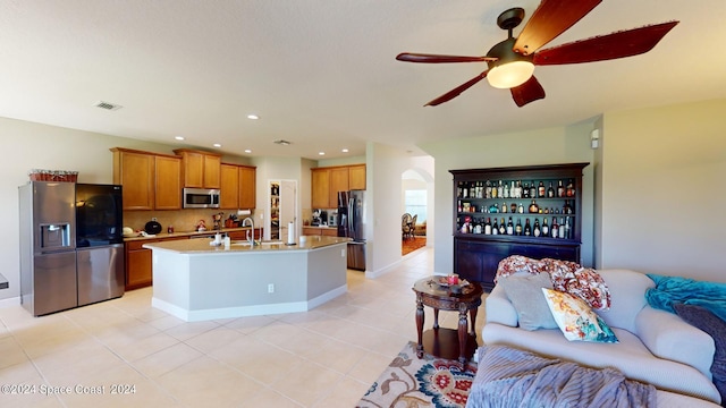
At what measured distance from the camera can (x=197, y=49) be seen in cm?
215

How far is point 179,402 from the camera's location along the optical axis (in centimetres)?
210

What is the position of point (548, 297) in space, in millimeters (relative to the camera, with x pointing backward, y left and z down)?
(-2154, -1397, 705)

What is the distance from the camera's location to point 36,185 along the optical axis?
3.63m

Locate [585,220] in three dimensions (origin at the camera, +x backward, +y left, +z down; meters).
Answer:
(-4.15, -3.23, 0.24)

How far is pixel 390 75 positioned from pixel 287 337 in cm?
286

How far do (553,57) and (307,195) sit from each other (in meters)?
6.10

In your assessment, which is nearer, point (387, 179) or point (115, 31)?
point (115, 31)

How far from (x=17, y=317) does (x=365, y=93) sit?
5.10 meters

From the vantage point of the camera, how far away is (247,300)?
3.66m

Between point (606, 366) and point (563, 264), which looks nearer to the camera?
point (606, 366)

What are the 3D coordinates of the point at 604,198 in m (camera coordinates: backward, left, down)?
(-3.70, -3.12, -0.07)

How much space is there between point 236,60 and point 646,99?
13.9ft

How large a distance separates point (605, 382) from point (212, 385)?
8.70ft

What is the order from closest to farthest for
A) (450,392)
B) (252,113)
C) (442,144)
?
1. (450,392)
2. (252,113)
3. (442,144)

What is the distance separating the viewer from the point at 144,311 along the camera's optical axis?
12.5ft

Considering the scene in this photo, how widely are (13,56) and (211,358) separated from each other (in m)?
2.95

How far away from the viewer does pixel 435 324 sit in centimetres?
312

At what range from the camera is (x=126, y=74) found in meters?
2.56

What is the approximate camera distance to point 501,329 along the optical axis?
2.13m

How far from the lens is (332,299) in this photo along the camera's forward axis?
423 centimetres

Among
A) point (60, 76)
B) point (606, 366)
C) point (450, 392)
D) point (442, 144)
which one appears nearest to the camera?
point (606, 366)
